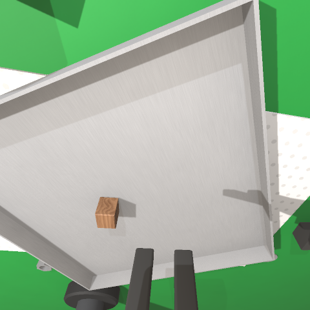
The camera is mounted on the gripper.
<question>I want the depth gap: how far behind the tray at pixel (124, 145) is the block at pixel (107, 212)?
A) 2.6 centimetres
B) 5.5 centimetres
C) 1.2 centimetres
D) 0.6 centimetres</question>
<answer>A) 2.6 centimetres</answer>
<question>How far is the nut at pixel (43, 266) from me, looking through this camera?
A) 15.4 centimetres
B) 30.3 centimetres
C) 21.6 centimetres</question>
<answer>B) 30.3 centimetres</answer>
<question>Estimate the extra distance from the camera to the point at (108, 167) compared with the point at (306, 103).
A) 1.9 centimetres
B) 0.9 centimetres
C) 8.6 centimetres
D) 4.1 centimetres</question>
<answer>D) 4.1 centimetres</answer>
